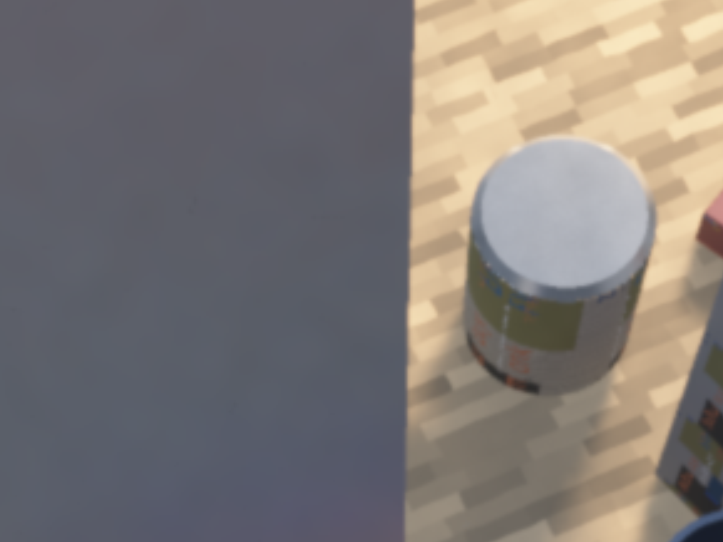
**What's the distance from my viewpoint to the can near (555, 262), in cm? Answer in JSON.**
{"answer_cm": 83.0}

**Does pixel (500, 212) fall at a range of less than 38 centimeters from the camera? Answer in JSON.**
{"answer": false}

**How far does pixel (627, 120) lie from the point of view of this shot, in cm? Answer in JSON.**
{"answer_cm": 98.2}

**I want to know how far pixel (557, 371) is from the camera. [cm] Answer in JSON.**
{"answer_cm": 89.4}

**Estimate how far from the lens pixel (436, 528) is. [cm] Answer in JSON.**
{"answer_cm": 89.8}

